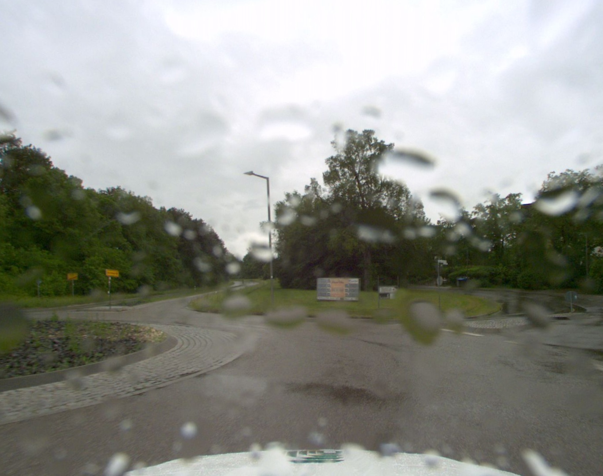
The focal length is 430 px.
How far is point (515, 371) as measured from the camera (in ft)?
25.5

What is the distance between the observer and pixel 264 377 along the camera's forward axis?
7111 mm

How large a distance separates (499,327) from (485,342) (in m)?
3.17

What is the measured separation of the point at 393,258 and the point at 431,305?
30.6 meters

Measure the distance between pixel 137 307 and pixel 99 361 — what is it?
1071 inches

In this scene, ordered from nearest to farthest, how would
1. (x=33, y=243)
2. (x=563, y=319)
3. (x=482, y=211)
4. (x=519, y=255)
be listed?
(x=563, y=319) → (x=33, y=243) → (x=519, y=255) → (x=482, y=211)

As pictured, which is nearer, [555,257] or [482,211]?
[555,257]

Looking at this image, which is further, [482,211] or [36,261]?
[482,211]

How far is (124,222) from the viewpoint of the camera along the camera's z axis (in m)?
77.6

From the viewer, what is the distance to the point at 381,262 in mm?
59171

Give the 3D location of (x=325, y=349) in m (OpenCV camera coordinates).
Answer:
(0.60, 2.75, 10.46)

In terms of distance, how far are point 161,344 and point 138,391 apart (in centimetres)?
489

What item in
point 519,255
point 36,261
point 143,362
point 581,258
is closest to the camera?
point 143,362

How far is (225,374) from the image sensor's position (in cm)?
710

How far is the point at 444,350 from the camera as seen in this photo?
34.1 ft

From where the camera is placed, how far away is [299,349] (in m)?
10.6

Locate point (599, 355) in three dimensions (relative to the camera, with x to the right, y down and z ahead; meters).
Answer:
(6.66, 2.61, 9.36)

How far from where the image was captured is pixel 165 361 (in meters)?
8.84

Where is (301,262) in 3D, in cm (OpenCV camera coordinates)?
(3, 411, 7033)

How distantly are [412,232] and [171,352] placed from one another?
48.6 metres

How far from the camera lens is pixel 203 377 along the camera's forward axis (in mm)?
7052

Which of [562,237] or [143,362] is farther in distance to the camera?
[562,237]

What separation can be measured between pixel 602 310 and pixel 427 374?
22.8 m
